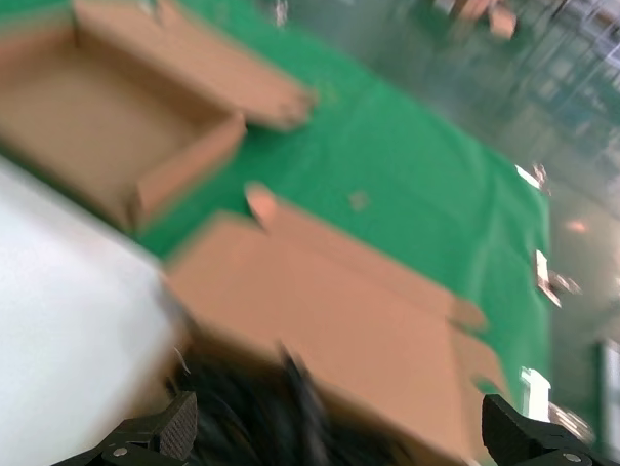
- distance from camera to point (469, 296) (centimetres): 50.8
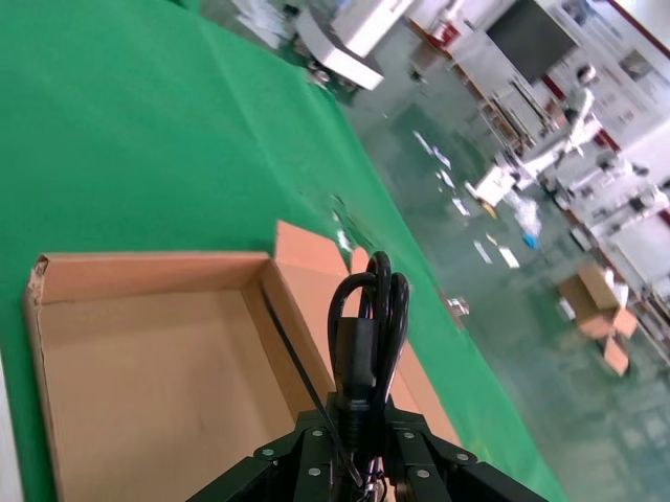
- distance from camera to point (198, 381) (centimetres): 31.5
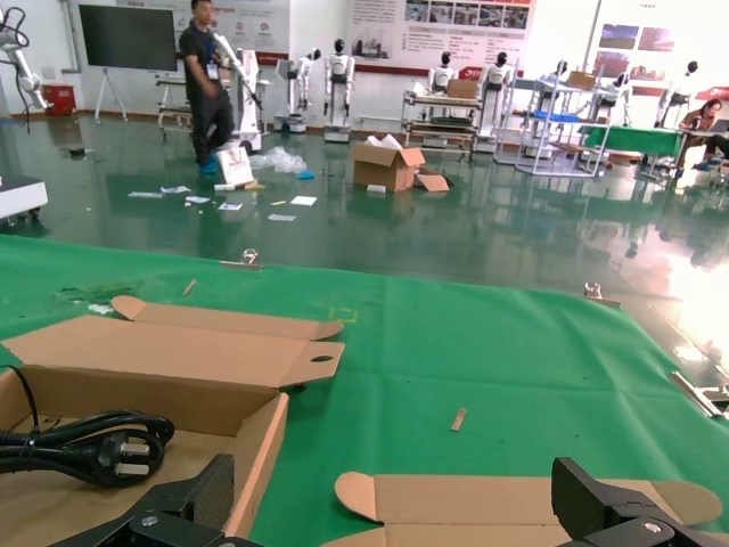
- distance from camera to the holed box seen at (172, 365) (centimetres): 42.5
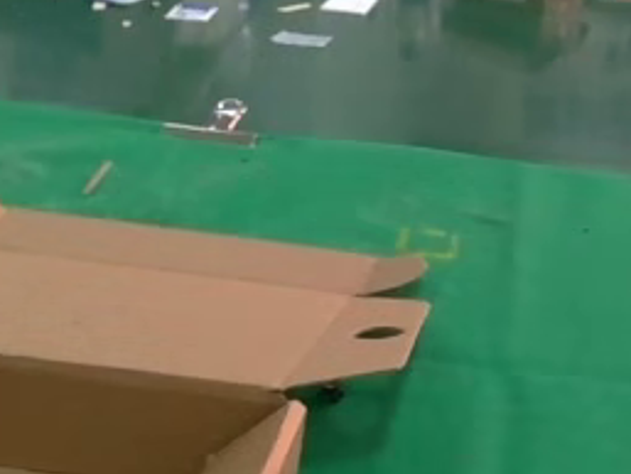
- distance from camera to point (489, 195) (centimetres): 76.3
